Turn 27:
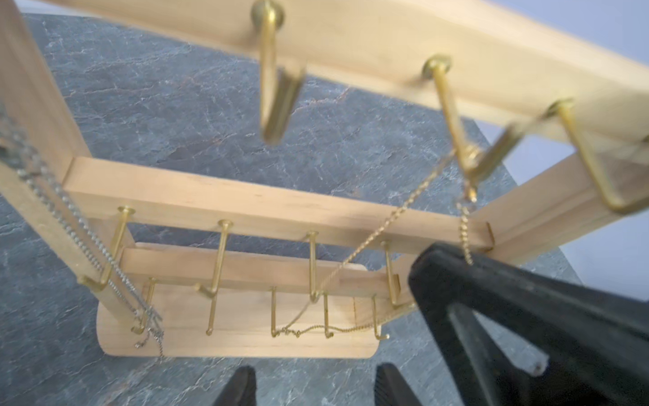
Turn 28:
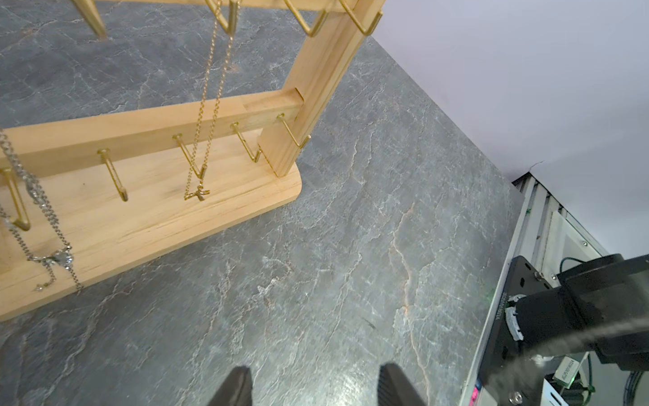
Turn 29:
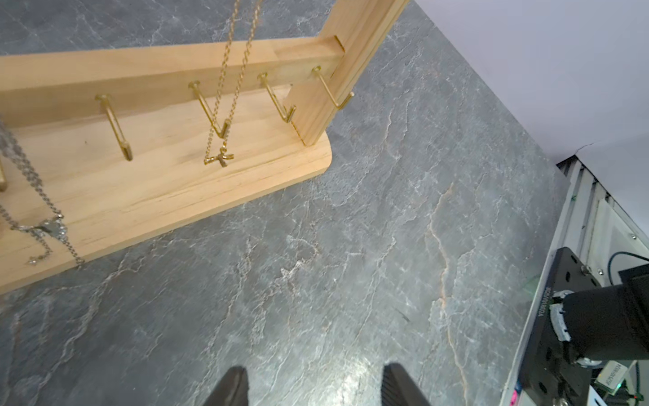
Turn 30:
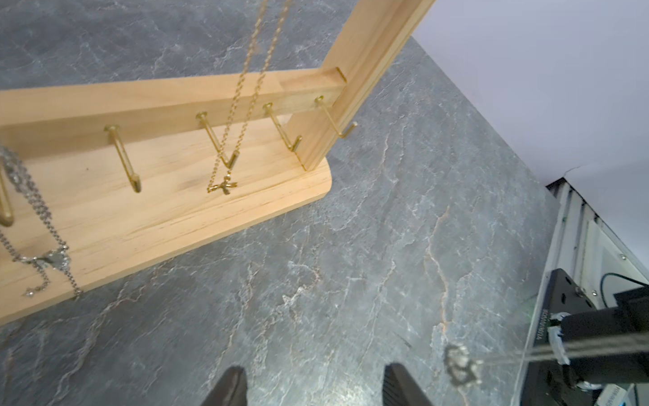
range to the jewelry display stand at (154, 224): 188 mm
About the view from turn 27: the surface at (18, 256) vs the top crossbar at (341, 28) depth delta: 171 mm
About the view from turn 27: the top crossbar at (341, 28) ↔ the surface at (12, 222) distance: 333 mm
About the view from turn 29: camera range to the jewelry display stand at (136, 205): 184 mm
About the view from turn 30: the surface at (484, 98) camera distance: 563 mm
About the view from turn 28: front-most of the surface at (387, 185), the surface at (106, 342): The surface at (106, 342)
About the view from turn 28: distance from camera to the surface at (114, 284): 204 mm
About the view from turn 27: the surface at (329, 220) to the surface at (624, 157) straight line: 107 mm
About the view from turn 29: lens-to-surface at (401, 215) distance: 298 mm
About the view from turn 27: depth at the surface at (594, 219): 136 mm
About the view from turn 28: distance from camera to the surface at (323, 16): 187 mm
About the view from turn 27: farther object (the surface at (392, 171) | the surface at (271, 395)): The surface at (392, 171)
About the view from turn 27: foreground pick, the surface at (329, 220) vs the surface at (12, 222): The surface at (329, 220)
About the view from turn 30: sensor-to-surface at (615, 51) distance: 448 mm
